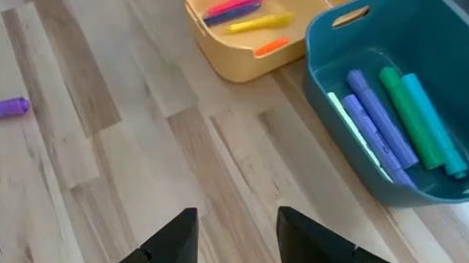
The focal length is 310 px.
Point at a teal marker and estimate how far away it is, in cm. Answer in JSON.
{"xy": [456, 167], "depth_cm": 30.1}
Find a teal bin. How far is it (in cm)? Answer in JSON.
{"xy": [415, 35], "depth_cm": 33.2}
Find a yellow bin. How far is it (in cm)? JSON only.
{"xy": [228, 49], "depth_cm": 29.2}
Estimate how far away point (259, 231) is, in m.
0.304
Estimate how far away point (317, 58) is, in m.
0.345
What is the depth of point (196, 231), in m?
0.092
